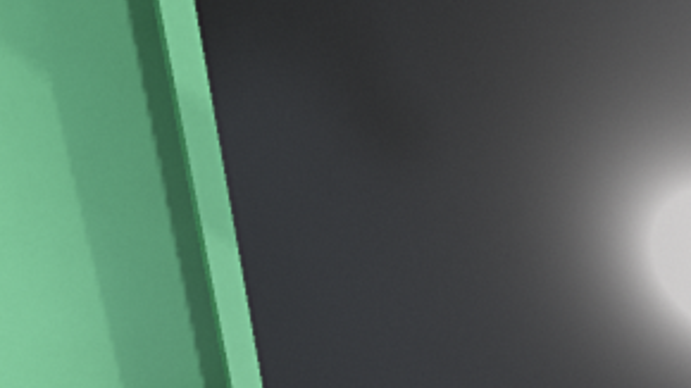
[request] Depth estimate for the spot at pixel <582, 246>, please.
A. 8.2 cm
B. 18.7 cm
C. 28.2 cm
D. 12.4 cm
[reply] B. 18.7 cm
[request] Range to the spot at pixel <477, 158>?
A. 3.7 cm
B. 8.0 cm
C. 17.7 cm
D. 1.7 cm
[reply] C. 17.7 cm
[request] Compute the depth of the spot at pixel <534, 289> in camera coordinates.
A. 18.8 cm
B. 31.3 cm
[reply] A. 18.8 cm
